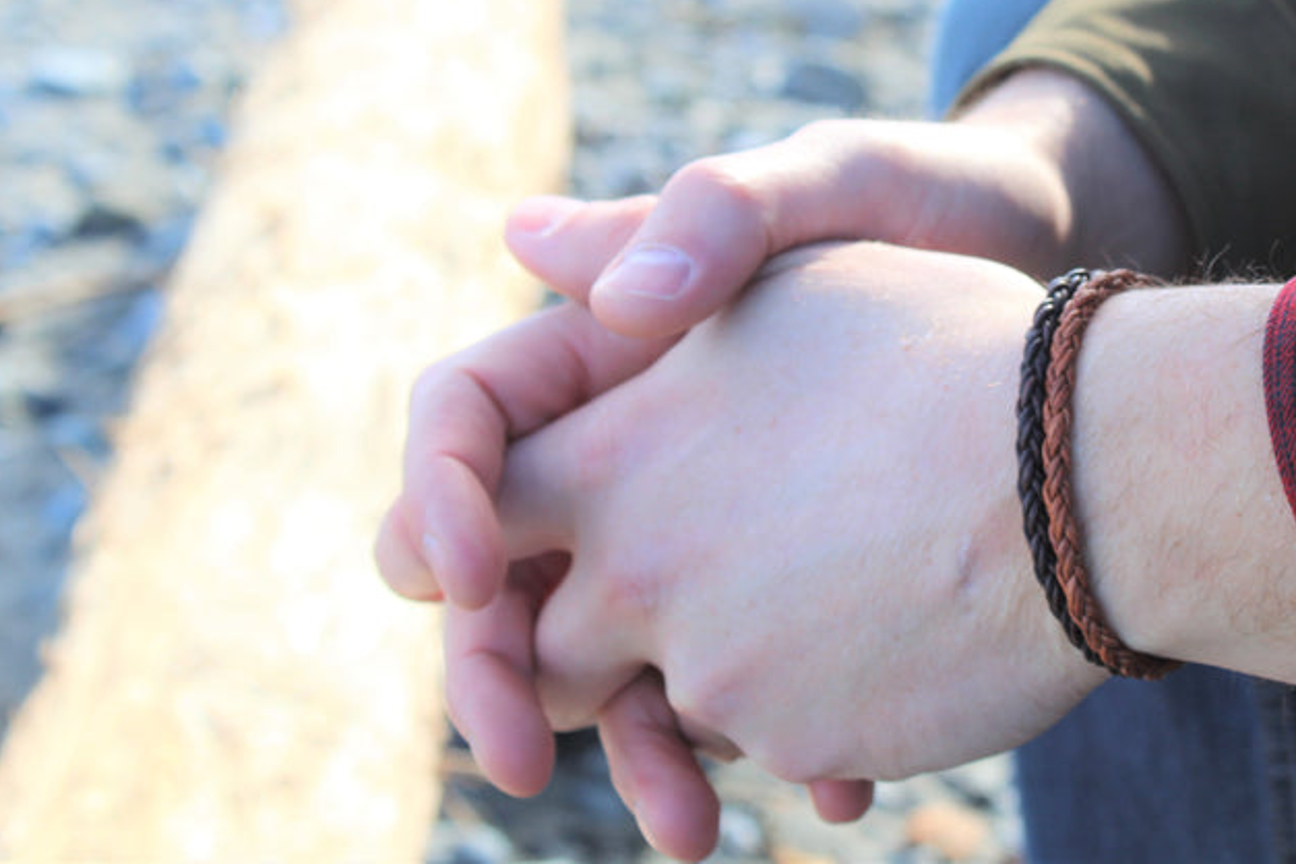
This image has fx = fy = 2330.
The camera sees the black braided bracelet at pixel [1034, 451] at a depth of 415mm.
End to end, the black braided bracelet at pixel [1034, 451] spans about 67mm.
